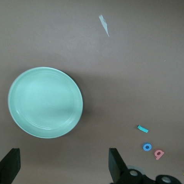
[request] how should u move the fingers to reach the scrap @ (105, 24) (side, height, depth)
Use a full sentence.
[reply] Reaching the scrap @ (105, 24) means the fingers travel 8.7 centimetres to the right, 21.7 centimetres up and 22.9 centimetres forward.
